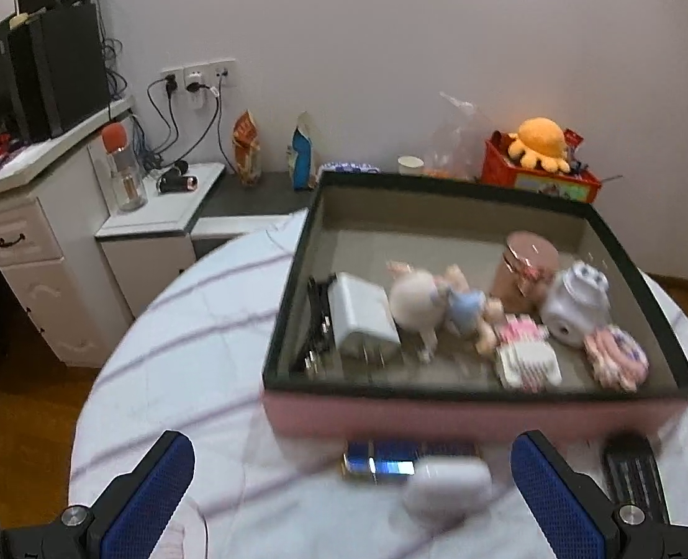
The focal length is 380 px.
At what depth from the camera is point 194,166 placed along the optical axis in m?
1.194

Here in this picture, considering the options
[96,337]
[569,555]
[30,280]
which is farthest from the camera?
[96,337]

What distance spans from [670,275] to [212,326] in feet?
6.798

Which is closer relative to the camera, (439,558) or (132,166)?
(439,558)

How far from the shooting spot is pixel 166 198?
3.371 ft

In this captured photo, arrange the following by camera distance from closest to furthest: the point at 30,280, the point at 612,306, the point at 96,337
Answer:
the point at 612,306, the point at 30,280, the point at 96,337

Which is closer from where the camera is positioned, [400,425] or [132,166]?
[400,425]

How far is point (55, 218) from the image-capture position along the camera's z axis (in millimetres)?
746

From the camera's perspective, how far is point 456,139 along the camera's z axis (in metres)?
1.023

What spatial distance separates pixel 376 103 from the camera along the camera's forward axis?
1.075 meters

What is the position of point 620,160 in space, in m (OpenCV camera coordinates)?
(1.004, -0.473, 1.091)

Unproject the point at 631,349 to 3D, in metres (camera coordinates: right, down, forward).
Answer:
(0.224, 0.048, 0.233)

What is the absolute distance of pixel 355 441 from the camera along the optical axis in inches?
8.18

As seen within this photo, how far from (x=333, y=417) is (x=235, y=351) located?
0.102 meters

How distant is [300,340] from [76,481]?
190mm

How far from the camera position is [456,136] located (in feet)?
3.330

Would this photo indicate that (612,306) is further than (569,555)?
Yes

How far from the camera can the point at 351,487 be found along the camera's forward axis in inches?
7.52

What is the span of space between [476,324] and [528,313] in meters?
0.075

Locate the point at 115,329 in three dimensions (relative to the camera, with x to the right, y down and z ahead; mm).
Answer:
(-718, 139, 1041)

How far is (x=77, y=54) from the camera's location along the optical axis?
2.443ft

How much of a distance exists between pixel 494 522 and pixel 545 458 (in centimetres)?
12.9

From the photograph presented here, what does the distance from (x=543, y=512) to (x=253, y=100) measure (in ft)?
4.005
